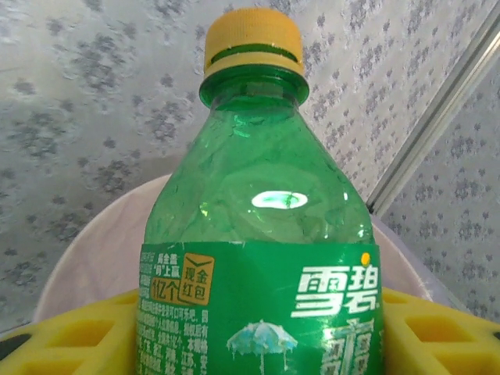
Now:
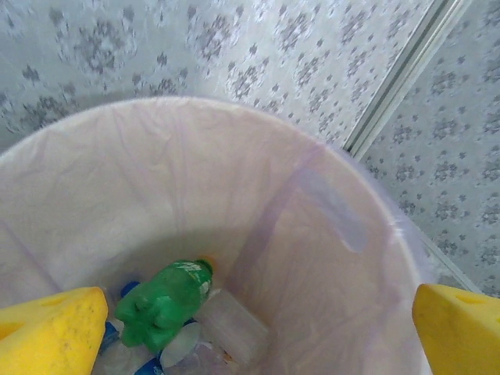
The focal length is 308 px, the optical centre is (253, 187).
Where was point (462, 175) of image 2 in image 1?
[487, 234]
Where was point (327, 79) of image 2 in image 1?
[352, 142]
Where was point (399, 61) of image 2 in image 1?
[418, 126]
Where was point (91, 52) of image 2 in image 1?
[156, 126]
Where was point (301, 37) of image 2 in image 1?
[330, 109]
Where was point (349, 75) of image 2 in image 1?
[372, 138]
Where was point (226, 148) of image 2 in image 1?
hidden
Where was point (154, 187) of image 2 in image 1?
hidden
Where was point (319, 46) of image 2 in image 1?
[345, 115]
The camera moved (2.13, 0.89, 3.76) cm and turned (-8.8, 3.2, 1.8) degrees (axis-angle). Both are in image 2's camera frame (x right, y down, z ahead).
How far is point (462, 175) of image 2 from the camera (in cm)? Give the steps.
Same point in image 1: (487, 234)
Lens distortion: small
Without the rotation = (487, 234) rotated by (8.8, -3.2, -1.8) degrees = (459, 179)
Parallax in y = 179 - 175 = 4 px, too small to triangulate
Depth by eye ≈ 58.8 cm
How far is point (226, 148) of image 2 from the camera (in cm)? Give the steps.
Same point in image 1: hidden, so can't triangulate
Depth by eye ≈ 27.9 cm
